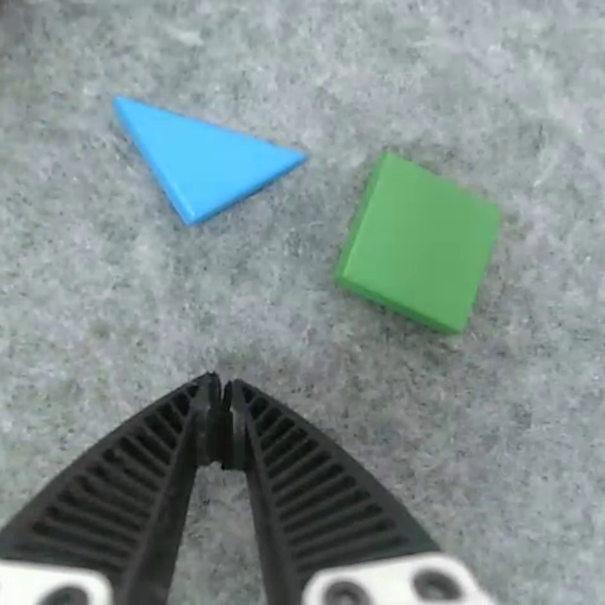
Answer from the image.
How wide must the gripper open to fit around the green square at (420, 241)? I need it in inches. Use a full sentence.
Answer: The green square at (420, 241) is roughly 1.4 in across.
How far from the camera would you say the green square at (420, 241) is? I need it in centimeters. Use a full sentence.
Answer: The estimated depth of the green square at (420, 241) from the camera is 14.3 cm.
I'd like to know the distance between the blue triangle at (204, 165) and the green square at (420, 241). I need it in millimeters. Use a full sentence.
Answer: In the real scene, the blue triangle at (204, 165) and the green square at (420, 241) are separated by 57 mm, point to point.
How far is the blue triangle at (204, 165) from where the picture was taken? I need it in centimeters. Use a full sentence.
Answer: Seen from the camera, the blue triangle at (204, 165) lies at a depth of 13.6 cm.
